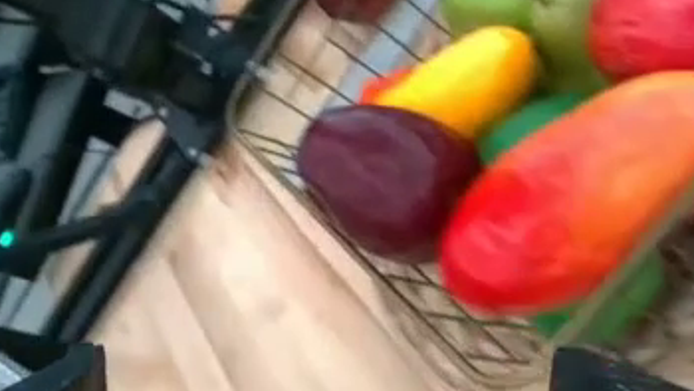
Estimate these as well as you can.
In this image, the depth of the spot at pixel <415, 274> is roughly 0.437 m.
The estimated depth of the spot at pixel <22, 44> from the camera is 0.853 m.
Seen from the camera, the spot at pixel <34, 74> lies at a depth of 0.911 m.
The spot at pixel <221, 354> has a depth from the camera of 0.556 m.
The z-distance from the camera to the spot at pixel <405, 130> is 0.285 m.
Relative to the camera, the spot at pixel <80, 364> sits at a depth of 0.090 m.
The image puts the spot at pixel <379, 320> at a depth of 0.456 m.
Taking depth into account, the spot at pixel <34, 74> and the spot at pixel <221, 354> are 0.587 m apart.
